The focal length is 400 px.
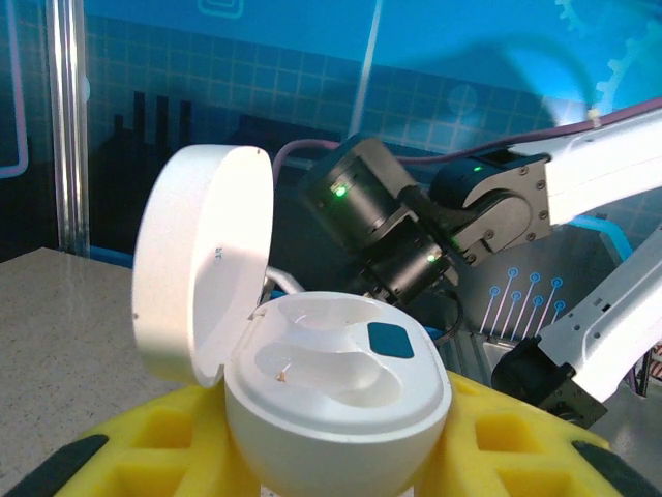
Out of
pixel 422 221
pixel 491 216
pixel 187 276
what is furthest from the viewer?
pixel 422 221

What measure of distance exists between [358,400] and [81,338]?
562 mm

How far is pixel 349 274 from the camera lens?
0.308 meters

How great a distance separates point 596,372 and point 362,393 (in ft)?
1.193

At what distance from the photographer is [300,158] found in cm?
67.6

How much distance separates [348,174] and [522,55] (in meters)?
0.473

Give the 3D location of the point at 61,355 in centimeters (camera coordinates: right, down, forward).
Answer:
(-32.4, 12.9, 47.9)

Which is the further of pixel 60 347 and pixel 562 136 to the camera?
pixel 60 347

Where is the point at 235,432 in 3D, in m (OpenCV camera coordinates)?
(-0.016, 0.031, 0.068)

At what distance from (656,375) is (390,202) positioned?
654mm

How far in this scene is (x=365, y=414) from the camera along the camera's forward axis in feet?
0.206

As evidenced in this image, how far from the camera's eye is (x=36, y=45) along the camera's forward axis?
631mm

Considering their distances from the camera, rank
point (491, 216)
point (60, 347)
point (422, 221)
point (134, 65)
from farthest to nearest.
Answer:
point (134, 65) > point (60, 347) > point (422, 221) > point (491, 216)

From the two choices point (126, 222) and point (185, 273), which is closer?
point (185, 273)

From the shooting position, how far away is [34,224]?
2.322ft

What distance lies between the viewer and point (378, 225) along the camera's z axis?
0.901ft

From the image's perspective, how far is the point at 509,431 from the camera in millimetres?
70

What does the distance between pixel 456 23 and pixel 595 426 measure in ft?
1.950

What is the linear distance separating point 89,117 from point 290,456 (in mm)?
822

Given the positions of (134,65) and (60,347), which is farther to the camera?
(134,65)

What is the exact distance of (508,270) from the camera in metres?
0.672

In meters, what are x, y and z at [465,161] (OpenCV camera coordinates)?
(0.106, -0.068, 0.316)

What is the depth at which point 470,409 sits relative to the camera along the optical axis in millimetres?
71
